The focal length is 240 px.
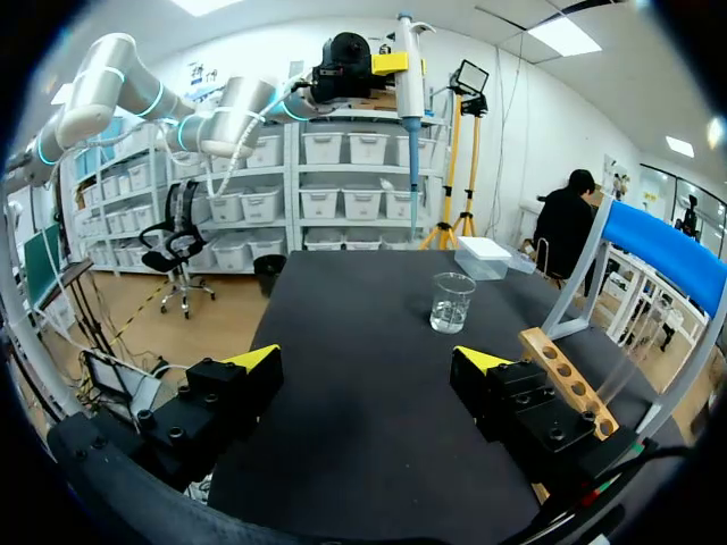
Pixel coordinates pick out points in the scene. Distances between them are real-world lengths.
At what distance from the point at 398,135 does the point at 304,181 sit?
36.83 inches

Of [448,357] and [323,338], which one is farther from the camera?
[323,338]

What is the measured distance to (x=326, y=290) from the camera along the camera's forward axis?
47.3 cm

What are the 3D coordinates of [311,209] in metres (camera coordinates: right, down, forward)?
(-0.424, -0.420, 1.735)

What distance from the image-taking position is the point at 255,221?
5.552 feet

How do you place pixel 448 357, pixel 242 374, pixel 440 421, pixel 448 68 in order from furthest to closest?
1. pixel 448 68
2. pixel 448 357
3. pixel 440 421
4. pixel 242 374

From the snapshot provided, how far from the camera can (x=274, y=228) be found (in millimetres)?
2042

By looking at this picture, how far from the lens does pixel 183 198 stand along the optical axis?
52.30 inches

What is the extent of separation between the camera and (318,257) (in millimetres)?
621

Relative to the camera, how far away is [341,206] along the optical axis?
6.122 feet

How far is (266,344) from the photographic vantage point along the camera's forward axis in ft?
1.054

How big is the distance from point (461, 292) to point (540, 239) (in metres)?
1.419

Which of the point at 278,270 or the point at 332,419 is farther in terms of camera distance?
the point at 278,270

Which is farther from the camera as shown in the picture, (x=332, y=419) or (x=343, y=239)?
(x=343, y=239)

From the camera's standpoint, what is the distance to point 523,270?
536mm

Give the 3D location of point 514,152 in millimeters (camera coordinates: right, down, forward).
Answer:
(1631, -1262, 2109)

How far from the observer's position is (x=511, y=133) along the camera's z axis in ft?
6.611

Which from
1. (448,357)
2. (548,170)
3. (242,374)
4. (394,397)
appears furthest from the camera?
(548,170)

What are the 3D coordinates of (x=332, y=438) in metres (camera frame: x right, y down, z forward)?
(-0.038, 0.181, 0.200)

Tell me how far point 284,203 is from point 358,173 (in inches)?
26.85

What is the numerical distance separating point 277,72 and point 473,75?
171.7cm

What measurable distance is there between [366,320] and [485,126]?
2.523 m

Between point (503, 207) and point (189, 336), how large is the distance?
10.444 ft
